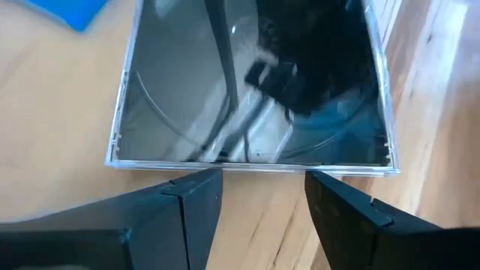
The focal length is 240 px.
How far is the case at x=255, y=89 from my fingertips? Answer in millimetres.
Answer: 44 millimetres.
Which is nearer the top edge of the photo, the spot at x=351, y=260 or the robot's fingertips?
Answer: The robot's fingertips.
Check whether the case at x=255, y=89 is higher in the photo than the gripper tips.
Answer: Yes.
